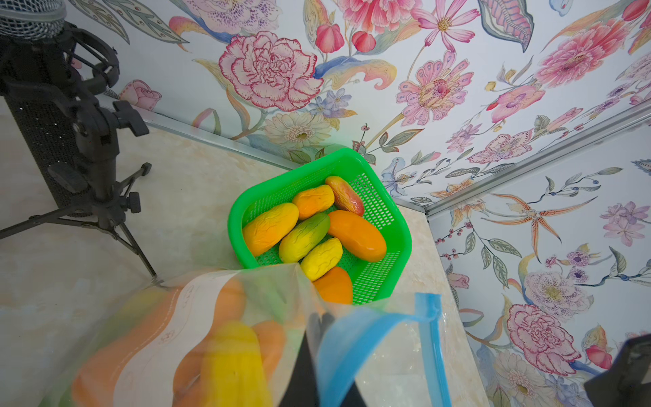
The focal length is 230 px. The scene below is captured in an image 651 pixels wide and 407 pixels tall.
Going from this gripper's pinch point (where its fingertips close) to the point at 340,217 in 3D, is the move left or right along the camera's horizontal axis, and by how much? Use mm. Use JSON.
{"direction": "right", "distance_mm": 38}

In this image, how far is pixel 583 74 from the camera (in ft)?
1.48

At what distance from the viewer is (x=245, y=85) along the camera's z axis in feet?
1.23

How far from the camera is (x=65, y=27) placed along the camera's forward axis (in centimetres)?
16.5

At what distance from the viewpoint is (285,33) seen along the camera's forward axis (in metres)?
0.32

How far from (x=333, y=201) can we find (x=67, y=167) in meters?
0.39

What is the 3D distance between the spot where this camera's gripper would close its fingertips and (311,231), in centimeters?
29.3

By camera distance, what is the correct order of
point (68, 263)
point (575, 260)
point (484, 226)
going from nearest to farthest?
point (68, 263) < point (575, 260) < point (484, 226)

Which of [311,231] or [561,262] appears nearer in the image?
[311,231]

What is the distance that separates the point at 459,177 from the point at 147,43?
82.5 centimetres

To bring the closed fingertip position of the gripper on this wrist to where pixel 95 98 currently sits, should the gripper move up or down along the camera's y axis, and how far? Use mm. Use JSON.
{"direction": "up", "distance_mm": 115}

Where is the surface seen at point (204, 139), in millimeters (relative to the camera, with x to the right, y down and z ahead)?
(-220, -103, 427)

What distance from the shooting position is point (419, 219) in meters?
0.80

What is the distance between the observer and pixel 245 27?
0.31m

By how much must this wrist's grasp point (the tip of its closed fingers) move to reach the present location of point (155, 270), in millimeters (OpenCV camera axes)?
(-216, 37, 200)

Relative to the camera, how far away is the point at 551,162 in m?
0.67

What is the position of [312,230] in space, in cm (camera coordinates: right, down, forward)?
(-1.7, 5.1, 38.8)

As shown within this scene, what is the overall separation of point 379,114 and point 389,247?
26.7 cm

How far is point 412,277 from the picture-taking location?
637 mm

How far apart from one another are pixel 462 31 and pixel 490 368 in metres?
0.85

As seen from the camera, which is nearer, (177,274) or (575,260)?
(177,274)

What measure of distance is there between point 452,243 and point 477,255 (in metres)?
0.09

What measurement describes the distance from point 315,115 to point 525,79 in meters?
0.42

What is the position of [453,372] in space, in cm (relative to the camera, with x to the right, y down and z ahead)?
(32.8, 41.0, 57.1)

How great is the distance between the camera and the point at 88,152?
0.16 metres

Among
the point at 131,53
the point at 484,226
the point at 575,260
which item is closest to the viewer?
the point at 131,53
